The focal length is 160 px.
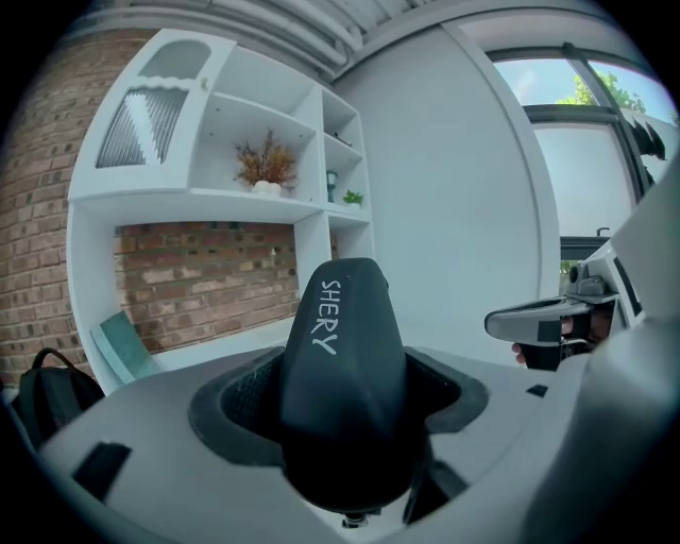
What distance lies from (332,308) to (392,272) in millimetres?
787

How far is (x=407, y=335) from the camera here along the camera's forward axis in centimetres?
81.6

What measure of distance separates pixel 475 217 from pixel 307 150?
75.5 centimetres

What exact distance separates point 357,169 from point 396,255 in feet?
1.60

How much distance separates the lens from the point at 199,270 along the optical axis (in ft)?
1.58

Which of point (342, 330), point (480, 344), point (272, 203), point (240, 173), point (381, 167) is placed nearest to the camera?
point (342, 330)

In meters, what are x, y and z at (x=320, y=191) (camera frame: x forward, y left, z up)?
(0.517, 0.074, 0.270)

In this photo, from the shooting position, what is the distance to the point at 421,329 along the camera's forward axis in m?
0.77

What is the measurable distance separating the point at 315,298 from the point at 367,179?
0.77 meters

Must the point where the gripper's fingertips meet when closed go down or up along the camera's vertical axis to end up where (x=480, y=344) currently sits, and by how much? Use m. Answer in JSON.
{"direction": "down", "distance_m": 0.302}

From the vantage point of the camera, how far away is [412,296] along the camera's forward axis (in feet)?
2.57

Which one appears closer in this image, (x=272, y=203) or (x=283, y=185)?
(x=272, y=203)

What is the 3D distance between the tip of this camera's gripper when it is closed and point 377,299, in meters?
0.04

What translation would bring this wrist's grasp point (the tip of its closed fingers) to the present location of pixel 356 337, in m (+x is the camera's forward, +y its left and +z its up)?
(-0.019, -0.001, 0.013)

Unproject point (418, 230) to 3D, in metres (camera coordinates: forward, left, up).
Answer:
(0.732, -0.373, 0.197)

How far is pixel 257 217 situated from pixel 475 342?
3.559 feet

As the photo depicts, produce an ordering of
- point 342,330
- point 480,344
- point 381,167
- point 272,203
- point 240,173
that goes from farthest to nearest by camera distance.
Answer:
1. point 381,167
2. point 480,344
3. point 240,173
4. point 272,203
5. point 342,330

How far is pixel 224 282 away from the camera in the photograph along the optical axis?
553 mm

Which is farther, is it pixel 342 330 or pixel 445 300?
pixel 445 300

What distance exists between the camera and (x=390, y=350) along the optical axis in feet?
0.31

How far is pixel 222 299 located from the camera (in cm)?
54.4

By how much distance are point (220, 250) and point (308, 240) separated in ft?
1.17

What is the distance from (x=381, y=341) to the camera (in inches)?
3.71

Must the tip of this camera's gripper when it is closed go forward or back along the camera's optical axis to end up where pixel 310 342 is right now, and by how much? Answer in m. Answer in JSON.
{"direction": "back", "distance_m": 0.021}

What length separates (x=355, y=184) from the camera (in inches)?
29.51

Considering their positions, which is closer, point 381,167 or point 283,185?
point 283,185

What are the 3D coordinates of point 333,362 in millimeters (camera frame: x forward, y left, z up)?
(76, 5, -48)
